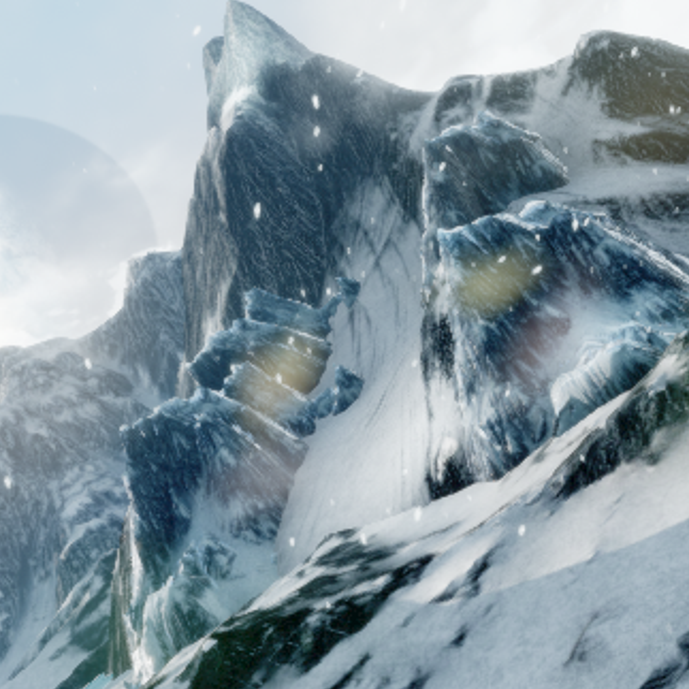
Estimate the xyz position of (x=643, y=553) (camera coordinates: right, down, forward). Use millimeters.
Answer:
(3202, 2237, 6993)

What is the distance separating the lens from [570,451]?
36.8 ft

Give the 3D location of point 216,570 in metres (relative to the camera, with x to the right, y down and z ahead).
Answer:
(-3.84, 6.92, 20.96)

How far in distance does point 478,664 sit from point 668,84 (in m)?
25.6

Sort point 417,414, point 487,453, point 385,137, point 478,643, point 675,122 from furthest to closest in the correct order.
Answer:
point 385,137 → point 675,122 → point 417,414 → point 487,453 → point 478,643

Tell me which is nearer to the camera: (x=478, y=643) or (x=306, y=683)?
(x=478, y=643)

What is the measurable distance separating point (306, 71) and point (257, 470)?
32.0 meters

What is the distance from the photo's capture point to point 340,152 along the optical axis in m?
42.6

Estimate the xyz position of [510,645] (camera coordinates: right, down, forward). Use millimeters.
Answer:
(1854, 3333, 7322)

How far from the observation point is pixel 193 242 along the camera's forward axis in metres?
48.7

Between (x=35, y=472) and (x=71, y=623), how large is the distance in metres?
26.4

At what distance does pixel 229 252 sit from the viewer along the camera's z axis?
138 feet

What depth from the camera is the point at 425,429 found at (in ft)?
63.0

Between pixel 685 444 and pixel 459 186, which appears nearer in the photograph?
pixel 685 444

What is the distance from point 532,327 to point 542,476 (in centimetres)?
653

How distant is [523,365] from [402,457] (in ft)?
16.4

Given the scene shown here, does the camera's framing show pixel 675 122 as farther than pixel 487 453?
Yes

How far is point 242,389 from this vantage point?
96.0ft

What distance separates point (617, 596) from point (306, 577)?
31.6ft

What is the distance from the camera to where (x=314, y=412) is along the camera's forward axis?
28.0 meters

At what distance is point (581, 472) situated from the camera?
9840 mm

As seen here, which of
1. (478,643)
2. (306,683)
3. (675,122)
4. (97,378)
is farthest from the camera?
(97,378)

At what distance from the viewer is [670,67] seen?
87.5 ft
